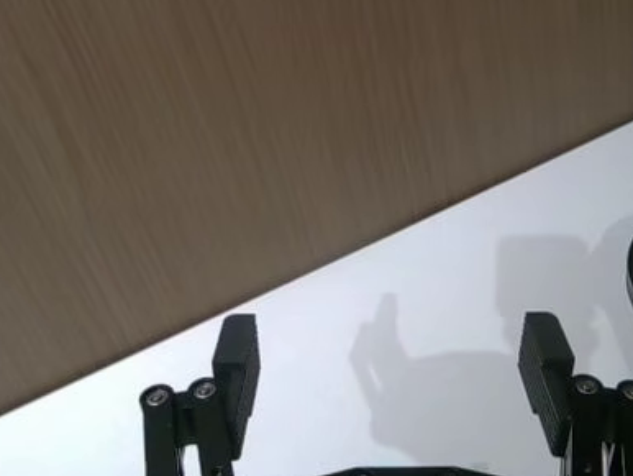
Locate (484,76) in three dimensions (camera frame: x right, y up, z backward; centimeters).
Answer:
(11.1, 10.7, -41.4)

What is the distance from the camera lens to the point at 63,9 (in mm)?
308

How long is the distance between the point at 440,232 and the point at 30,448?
0.267 metres

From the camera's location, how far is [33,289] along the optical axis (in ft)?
1.190

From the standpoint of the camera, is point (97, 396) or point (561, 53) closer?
point (97, 396)

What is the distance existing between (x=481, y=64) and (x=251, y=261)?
0.639 ft

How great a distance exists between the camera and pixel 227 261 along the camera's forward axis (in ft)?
1.317

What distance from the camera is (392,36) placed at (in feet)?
1.238

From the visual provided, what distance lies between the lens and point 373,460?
29.1 centimetres

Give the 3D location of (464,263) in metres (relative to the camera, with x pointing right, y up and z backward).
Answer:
(0.090, -0.015, -0.388)

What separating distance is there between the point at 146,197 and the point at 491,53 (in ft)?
0.766

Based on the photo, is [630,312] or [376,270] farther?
[376,270]

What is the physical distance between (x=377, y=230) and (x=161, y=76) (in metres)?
0.175

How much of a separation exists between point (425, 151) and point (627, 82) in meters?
0.180

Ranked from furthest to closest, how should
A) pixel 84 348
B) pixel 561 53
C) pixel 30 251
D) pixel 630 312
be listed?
pixel 561 53
pixel 84 348
pixel 30 251
pixel 630 312

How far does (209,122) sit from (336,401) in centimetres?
16.4

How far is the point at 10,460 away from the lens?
1.160 feet

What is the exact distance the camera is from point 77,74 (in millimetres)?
323

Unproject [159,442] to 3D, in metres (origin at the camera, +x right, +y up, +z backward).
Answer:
(-0.033, -0.044, -0.144)

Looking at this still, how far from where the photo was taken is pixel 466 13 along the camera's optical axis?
389 millimetres

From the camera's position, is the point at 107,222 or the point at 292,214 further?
the point at 292,214

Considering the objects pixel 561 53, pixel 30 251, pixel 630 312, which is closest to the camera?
pixel 630 312

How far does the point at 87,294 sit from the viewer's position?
14.82 inches
